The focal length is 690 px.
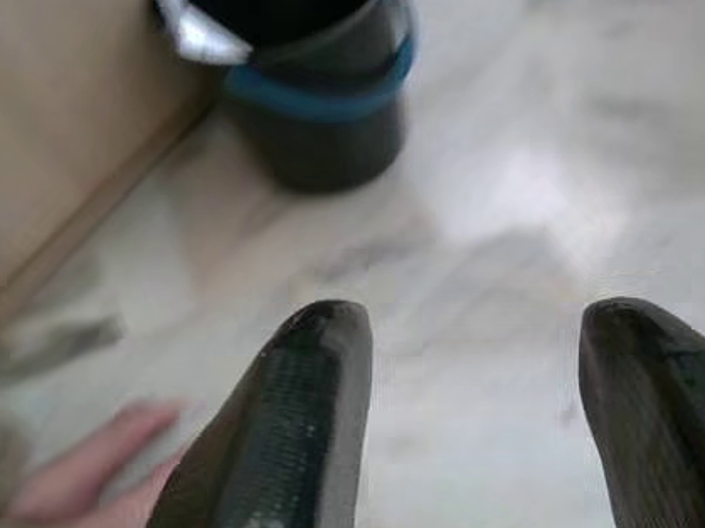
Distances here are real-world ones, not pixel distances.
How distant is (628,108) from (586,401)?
0.943 m

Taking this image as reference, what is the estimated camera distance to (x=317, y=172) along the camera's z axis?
0.920 metres

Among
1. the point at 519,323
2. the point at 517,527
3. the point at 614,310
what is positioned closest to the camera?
the point at 614,310

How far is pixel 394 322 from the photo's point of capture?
0.849m

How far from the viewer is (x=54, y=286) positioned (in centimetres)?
101.2

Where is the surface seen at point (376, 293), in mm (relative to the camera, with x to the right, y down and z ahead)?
(31, 38, 876)

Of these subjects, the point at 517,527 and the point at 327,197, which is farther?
the point at 327,197

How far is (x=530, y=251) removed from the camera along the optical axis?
855 millimetres

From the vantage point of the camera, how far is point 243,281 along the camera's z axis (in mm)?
934

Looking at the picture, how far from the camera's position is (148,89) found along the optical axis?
97.0cm

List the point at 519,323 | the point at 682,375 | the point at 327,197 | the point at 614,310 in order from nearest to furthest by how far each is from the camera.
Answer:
1. the point at 682,375
2. the point at 614,310
3. the point at 519,323
4. the point at 327,197

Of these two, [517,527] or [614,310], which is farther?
[517,527]

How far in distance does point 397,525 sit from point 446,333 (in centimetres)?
23.2

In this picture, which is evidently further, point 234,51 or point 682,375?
point 234,51

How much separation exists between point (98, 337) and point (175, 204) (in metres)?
0.224

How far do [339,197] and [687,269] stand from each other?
47.4 centimetres

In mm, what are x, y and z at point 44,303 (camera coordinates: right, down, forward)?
(-428, 56, 1000)

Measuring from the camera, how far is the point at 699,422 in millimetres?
62

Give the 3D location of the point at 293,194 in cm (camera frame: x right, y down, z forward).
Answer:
(-8.3, -10.1, 99.5)

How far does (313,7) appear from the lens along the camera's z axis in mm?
980

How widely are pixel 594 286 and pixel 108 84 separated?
0.676 m

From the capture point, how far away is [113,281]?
0.991 meters

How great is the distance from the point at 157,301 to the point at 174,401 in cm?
15.2
